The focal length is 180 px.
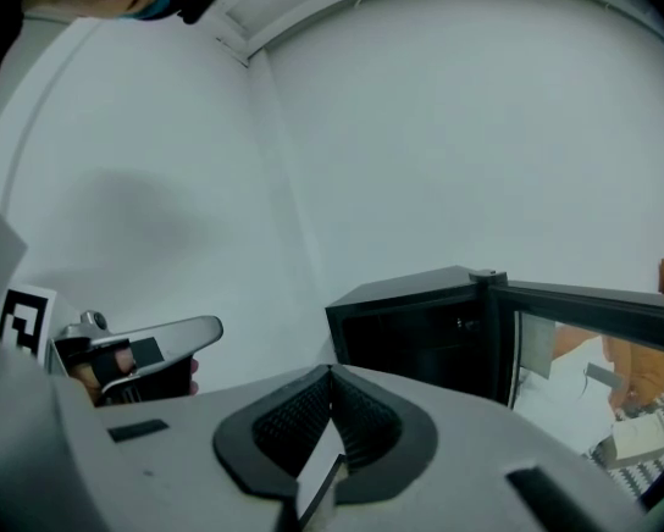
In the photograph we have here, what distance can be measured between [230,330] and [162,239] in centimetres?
35.5

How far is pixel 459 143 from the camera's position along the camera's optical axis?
55.7 centimetres

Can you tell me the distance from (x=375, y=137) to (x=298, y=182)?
1.316ft

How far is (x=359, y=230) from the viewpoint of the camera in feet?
2.498

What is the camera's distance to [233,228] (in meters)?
0.663

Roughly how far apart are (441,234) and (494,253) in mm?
218

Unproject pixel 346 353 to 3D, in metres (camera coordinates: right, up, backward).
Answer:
(0.035, -0.217, -0.428)

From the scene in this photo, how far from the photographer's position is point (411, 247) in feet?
2.246

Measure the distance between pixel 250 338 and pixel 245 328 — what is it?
0.041m

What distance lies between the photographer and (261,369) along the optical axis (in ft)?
1.969

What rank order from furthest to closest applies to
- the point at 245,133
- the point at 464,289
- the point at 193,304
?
the point at 245,133, the point at 193,304, the point at 464,289

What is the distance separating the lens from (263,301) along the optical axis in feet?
2.295

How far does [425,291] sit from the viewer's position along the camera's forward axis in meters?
0.378

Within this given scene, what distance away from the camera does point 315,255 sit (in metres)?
0.846

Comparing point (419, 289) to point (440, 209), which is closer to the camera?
point (419, 289)

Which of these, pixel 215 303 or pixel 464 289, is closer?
pixel 464 289

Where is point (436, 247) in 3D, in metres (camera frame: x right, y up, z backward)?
(0.394, 0.076, -0.646)

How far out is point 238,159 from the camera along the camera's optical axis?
755 mm

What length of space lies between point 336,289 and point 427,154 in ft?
2.236

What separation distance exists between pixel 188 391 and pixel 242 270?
0.538 metres

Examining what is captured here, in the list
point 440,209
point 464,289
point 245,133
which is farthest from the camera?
point 245,133

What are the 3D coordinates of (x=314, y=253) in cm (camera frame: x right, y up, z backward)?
(-8.1, 6.0, -84.7)

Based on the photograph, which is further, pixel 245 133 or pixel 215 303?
pixel 245 133
